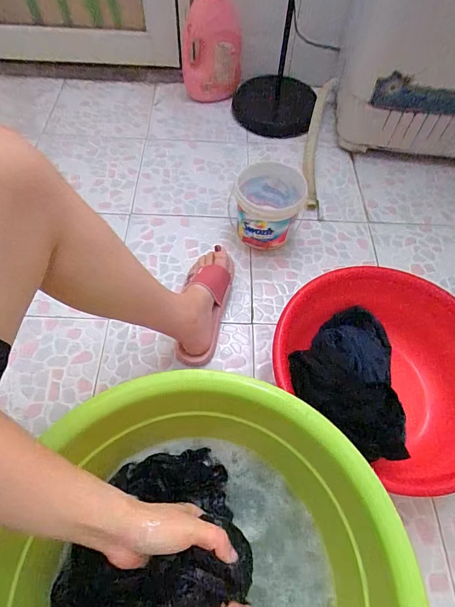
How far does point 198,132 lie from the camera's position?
1030 millimetres

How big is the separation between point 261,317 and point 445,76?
0.665 meters

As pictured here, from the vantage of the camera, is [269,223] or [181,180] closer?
[269,223]

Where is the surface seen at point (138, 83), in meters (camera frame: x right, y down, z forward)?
(-0.249, -0.613, 1.042)

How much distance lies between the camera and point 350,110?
0.995 metres

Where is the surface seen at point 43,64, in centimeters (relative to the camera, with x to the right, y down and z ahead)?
(-51.3, -66.5, 104.2)

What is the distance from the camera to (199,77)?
1191mm

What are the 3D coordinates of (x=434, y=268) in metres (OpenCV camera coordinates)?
(0.472, -0.080, 0.855)

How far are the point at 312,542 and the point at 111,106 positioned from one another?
110.8 centimetres

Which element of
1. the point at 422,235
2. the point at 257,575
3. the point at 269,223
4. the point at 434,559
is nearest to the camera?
the point at 257,575

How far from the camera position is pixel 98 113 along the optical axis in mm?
1027

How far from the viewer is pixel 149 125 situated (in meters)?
1.014

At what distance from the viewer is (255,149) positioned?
1.013 metres

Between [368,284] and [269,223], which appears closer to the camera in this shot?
[368,284]

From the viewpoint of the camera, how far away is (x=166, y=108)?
1058 mm

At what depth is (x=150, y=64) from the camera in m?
1.037

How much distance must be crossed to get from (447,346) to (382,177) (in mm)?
550

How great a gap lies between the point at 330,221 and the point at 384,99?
0.307 meters

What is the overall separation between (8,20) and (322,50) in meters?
0.829

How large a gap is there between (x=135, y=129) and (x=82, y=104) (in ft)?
0.596

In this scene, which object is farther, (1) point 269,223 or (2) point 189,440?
(1) point 269,223

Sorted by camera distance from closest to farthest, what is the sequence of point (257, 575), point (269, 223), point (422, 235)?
point (257, 575) < point (269, 223) < point (422, 235)

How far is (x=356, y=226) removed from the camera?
0.912 m
